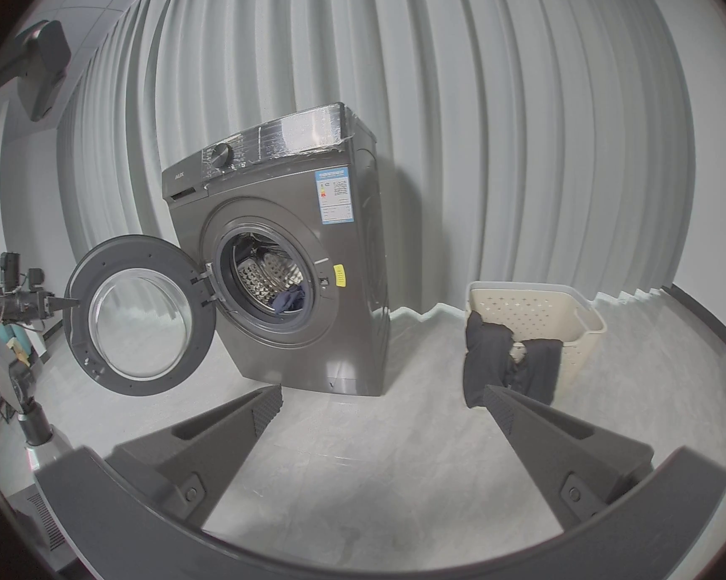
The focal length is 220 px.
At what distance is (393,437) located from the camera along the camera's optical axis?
0.594 meters

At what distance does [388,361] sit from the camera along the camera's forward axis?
0.883m

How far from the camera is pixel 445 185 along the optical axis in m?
0.885

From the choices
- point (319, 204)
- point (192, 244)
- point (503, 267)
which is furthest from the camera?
point (503, 267)

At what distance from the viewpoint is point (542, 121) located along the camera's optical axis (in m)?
0.594

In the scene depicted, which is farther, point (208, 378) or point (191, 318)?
point (208, 378)

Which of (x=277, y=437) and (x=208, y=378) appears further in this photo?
(x=208, y=378)

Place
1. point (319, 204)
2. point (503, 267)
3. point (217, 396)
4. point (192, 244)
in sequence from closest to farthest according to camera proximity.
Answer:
point (319, 204) → point (192, 244) → point (217, 396) → point (503, 267)

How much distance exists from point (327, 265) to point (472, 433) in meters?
0.646

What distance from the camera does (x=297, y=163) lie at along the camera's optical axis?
39.0 cm

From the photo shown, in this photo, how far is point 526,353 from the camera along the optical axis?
41.9cm

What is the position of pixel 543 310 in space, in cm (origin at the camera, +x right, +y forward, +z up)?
(61.1, 60.2, -7.9)

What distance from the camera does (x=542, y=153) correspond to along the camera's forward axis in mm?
665

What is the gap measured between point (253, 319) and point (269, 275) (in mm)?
286

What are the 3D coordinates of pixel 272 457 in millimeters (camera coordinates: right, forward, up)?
(-286, 564, -523)

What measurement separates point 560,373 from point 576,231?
2.614ft

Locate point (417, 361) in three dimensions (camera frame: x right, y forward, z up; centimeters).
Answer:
(22.0, 85.3, -29.5)

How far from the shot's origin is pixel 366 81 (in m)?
0.655

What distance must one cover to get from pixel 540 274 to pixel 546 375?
2.408ft

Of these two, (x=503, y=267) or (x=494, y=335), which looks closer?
(x=494, y=335)

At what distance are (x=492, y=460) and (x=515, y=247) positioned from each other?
2.988 ft

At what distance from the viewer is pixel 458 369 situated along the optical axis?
0.781m

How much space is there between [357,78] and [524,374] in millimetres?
1146
